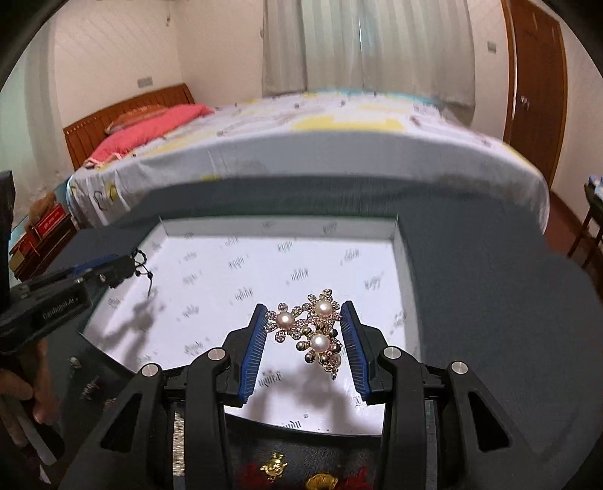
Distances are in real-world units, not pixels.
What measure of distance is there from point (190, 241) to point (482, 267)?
0.382m

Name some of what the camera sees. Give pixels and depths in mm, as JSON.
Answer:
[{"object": "box", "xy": [302, 264], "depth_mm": 245}, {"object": "gold pearl-flower brooch", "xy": [314, 331], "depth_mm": 115}]

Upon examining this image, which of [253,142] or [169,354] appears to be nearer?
[169,354]

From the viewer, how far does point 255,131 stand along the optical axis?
0.511 m

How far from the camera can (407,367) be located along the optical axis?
0.218ft

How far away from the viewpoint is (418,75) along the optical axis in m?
1.122

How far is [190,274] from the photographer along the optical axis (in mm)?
249

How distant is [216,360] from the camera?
0.070 m

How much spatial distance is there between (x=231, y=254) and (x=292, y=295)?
0.327 feet

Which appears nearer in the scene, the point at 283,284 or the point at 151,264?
the point at 283,284

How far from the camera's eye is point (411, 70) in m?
1.113

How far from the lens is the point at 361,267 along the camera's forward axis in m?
0.233

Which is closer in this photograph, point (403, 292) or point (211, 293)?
point (403, 292)

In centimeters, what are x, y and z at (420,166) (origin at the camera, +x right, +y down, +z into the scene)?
(22.6, -16.8, 38.5)

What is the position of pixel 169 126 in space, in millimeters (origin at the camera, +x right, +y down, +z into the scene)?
(-813, -755, 1062)

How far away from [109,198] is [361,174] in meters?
0.956

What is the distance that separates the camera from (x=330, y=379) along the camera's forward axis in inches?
5.98

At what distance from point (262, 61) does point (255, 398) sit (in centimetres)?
208.4
